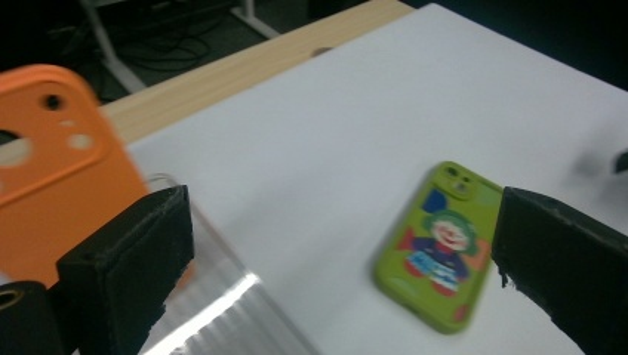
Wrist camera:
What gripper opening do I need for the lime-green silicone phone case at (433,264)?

7.4 centimeters

